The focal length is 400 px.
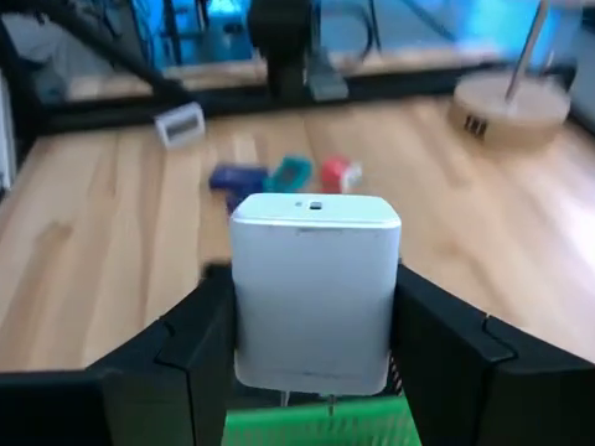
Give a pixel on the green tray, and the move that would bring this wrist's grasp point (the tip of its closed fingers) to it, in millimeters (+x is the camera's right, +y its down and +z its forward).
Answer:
[320,428], offset (7, 103, 128)

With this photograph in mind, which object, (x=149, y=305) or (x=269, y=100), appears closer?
(x=149, y=305)

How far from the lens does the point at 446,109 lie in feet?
1.92

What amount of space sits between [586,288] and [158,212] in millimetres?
419

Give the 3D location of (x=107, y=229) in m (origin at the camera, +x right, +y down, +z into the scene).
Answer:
(-0.202, 0.007, 0.420)

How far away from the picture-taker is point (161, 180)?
479 mm

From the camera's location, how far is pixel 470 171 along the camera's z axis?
0.48 metres

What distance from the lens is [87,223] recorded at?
42.7 centimetres

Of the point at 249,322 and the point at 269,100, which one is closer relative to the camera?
the point at 249,322

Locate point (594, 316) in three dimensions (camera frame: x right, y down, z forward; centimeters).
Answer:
(24.4, 7.7, 33.9)

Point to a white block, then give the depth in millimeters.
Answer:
(314, 291), 93 millimeters

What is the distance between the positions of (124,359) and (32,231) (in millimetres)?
444

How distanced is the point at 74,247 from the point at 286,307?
38.2 cm

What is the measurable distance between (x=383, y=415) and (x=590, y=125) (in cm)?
49.5

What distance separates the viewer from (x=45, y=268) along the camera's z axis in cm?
38.3

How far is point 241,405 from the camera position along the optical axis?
247 millimetres

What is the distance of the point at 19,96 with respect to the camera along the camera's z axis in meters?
0.51

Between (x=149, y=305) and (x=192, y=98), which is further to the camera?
(x=192, y=98)

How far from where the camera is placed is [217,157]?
511mm
